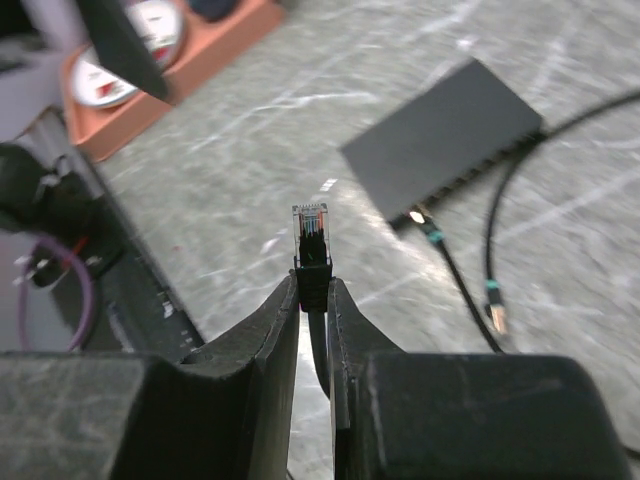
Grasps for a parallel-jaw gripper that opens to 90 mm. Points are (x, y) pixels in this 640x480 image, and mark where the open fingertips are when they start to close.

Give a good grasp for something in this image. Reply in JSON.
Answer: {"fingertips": [[474, 310], [517, 304]]}

